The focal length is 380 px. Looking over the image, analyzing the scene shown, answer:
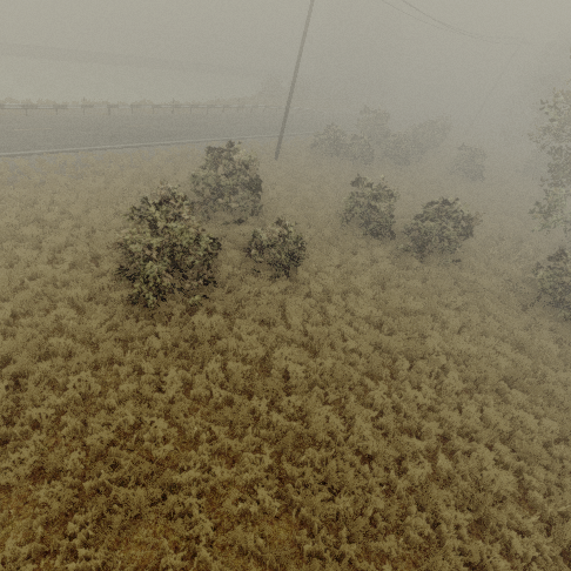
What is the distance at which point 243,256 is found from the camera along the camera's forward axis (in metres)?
15.0

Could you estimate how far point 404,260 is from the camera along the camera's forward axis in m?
18.2

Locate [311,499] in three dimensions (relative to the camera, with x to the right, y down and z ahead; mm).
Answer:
(484, 4237, 7694)

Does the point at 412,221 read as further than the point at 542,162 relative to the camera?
No

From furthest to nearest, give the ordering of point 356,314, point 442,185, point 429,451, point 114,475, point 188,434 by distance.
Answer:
point 442,185
point 356,314
point 429,451
point 188,434
point 114,475

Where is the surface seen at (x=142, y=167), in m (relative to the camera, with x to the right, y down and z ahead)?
(-8.37, -6.91, 21.01)

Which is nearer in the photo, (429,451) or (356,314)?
(429,451)

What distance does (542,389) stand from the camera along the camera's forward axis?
11.9m

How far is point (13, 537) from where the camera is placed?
630 centimetres

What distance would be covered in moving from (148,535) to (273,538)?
7.69 ft

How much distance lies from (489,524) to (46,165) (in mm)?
22281

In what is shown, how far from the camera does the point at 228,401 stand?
9678mm

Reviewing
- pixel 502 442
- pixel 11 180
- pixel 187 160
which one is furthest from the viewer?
pixel 187 160

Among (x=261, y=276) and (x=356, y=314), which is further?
(x=261, y=276)

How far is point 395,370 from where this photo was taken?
12.1 metres

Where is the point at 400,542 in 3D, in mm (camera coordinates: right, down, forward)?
(2205, 5033, 7827)

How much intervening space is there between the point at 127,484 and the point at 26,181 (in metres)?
14.9

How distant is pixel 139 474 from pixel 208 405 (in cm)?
227

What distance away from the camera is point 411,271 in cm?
1713

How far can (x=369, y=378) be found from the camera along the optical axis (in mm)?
11090

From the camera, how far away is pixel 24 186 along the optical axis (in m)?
16.1
